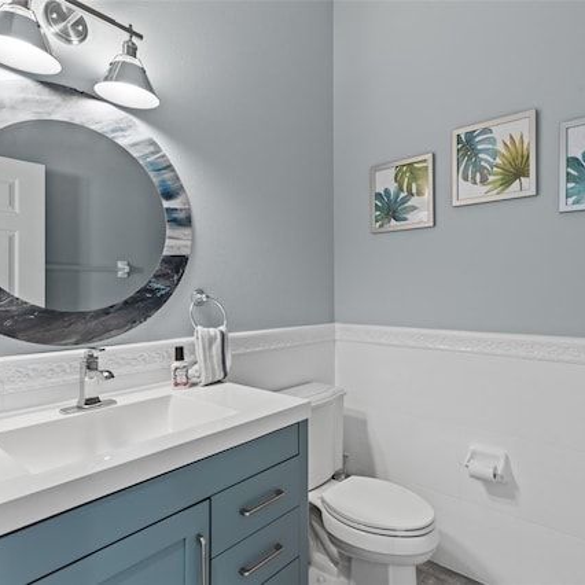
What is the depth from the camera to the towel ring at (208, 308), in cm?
166.1
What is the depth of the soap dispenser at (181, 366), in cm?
148.8
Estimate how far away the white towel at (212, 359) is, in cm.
152.9
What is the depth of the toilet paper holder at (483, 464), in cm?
173.8
